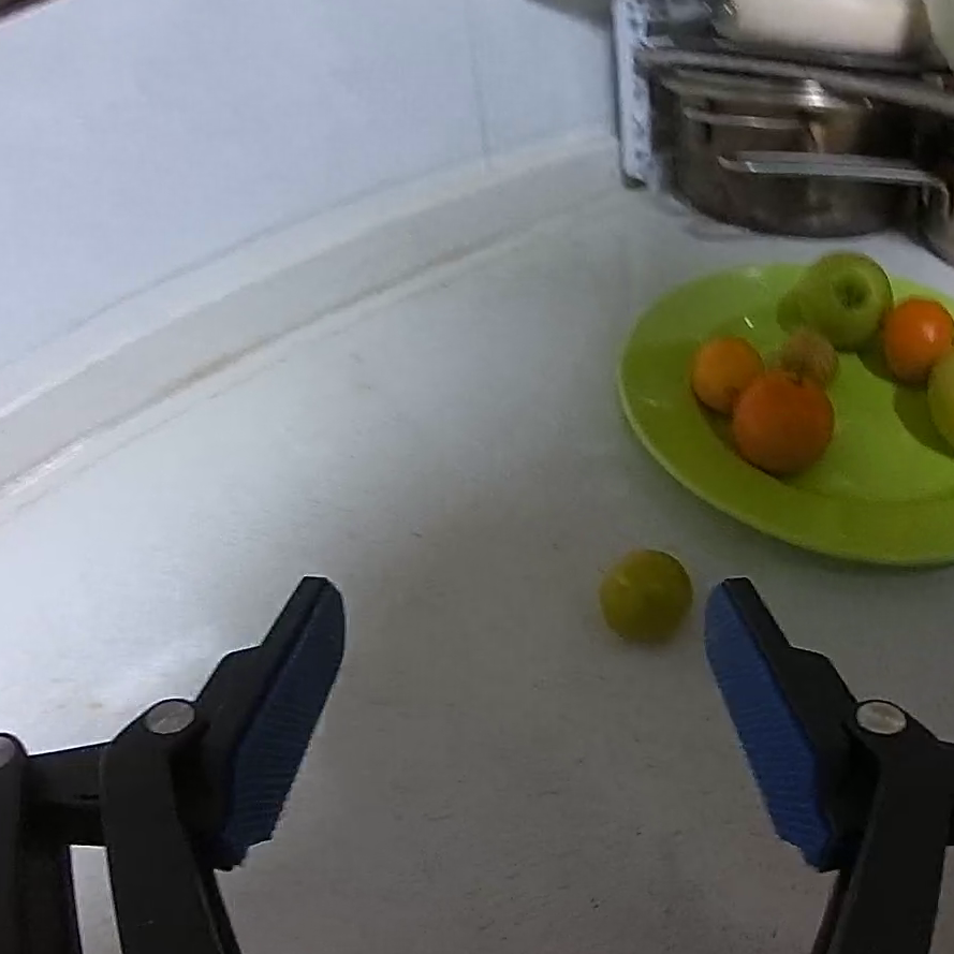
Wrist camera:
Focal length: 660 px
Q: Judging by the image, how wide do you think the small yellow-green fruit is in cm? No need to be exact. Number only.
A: 3
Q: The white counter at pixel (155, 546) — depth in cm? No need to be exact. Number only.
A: 25
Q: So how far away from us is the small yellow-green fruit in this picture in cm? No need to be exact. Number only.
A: 19
